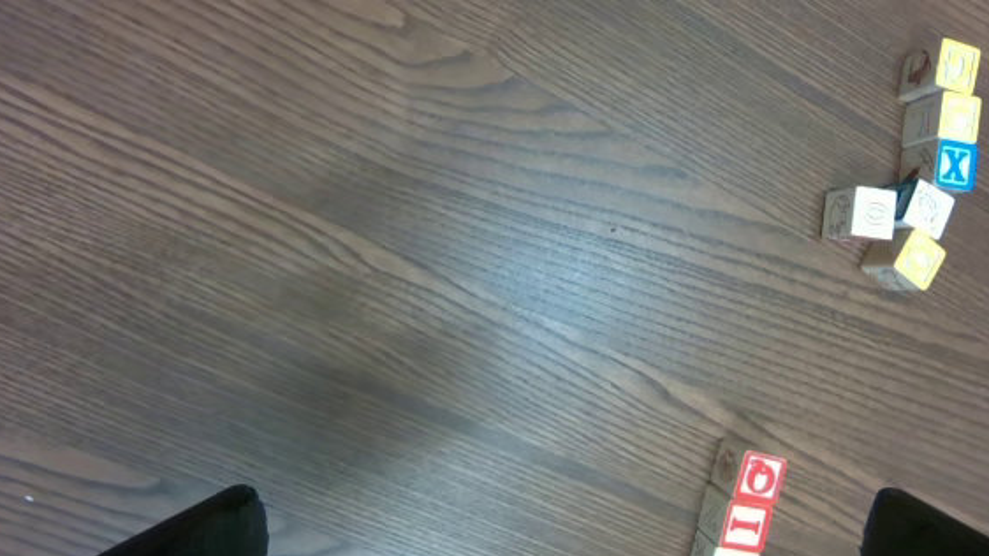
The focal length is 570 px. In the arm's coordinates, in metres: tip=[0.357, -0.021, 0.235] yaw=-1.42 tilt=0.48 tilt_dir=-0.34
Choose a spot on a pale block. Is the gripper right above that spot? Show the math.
Pale block: at (938, 69)
Going straight down, the gripper lands at: (457, 359)
Offset right in the image ≈ 0.297 m
Offset up in the image ≈ 0.181 m
Image right, in the arm's axes = (cos(yaw), sin(yaw)) = (cos(-1.42), sin(-1.42)) = (0.150, -0.989)
Image up, in the arm's axes = (-sin(yaw), cos(yaw)) = (0.989, 0.150)
Move = offset right * image right + offset up * image up = 0.297 * (0.150, -0.989) + 0.181 * (0.989, 0.150) = (0.224, -0.267) m
Target = tip + move = (0.357, -0.021) + (0.224, -0.267) = (0.581, -0.288) m
Distance to move = sqrt(0.224^2 + (-0.267)^2) = 0.349 m
Lined up (within 0.02 m)? 0.349 >= 0.02, so no
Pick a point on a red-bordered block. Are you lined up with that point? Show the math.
Red-bordered block: at (762, 467)
Going straight down, the gripper lands at: (457, 359)
Offset right in the image ≈ 0.180 m
Offset up in the image ≈ -0.066 m
Image right, in the arm's axes = (cos(yaw), sin(yaw)) = (cos(-1.42), sin(-1.42)) = (0.150, -0.989)
Image up, in the arm's axes = (-sin(yaw), cos(yaw)) = (0.989, 0.150)
Move = offset right * image right + offset up * image up = 0.180 * (0.150, -0.989) + (-0.066) * (0.989, 0.150) = (-0.038, -0.188) m
Target = tip + move = (0.357, -0.021) + (-0.038, -0.188) = (0.319, -0.209) m
Distance to move = sqrt((-0.038)^2 + (-0.188)^2) = 0.192 m
Lined up (within 0.02 m)? 0.192 >= 0.02, so no
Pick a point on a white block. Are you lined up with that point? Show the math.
White block: at (861, 204)
Going straight down, the gripper lands at: (457, 359)
Offset right in the image ≈ 0.243 m
Offset up in the image ≈ 0.095 m
Image right, in the arm's axes = (cos(yaw), sin(yaw)) = (cos(-1.42), sin(-1.42)) = (0.150, -0.989)
Image up, in the arm's axes = (-sin(yaw), cos(yaw)) = (0.989, 0.150)
Move = offset right * image right + offset up * image up = 0.243 * (0.150, -0.989) + 0.095 * (0.989, 0.150) = (0.130, -0.226) m
Target = tip + move = (0.357, -0.021) + (0.130, -0.226) = (0.487, -0.247) m
Distance to move = sqrt(0.130^2 + (-0.226)^2) = 0.261 m
Lined up (within 0.02 m)? 0.261 >= 0.02, so no
